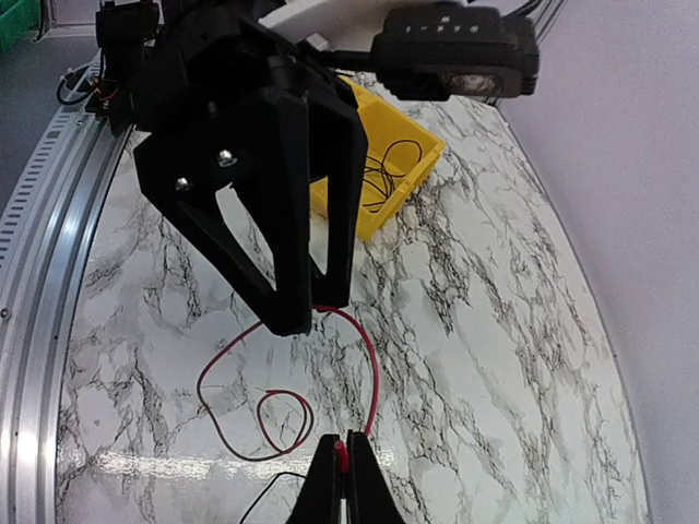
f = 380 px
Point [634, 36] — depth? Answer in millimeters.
437 millimeters
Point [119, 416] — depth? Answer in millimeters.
254 millimeters
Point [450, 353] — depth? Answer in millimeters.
388 millimeters
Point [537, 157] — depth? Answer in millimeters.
695 millimeters
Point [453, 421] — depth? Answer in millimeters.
344 millimeters
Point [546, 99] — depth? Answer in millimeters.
664 millimeters
